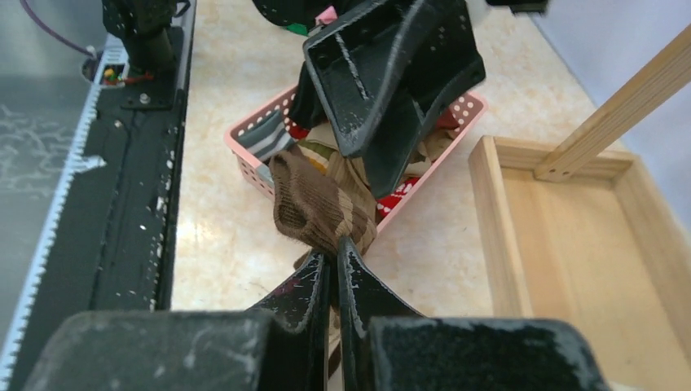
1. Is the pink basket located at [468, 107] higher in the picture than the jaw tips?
Yes.
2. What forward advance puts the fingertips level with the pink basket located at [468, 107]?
Estimated 33.4 cm.
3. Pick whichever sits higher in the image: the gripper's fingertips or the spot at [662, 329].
In the image, the gripper's fingertips appear higher than the spot at [662, 329].
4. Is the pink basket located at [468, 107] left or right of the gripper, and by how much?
17.8 cm to the right.
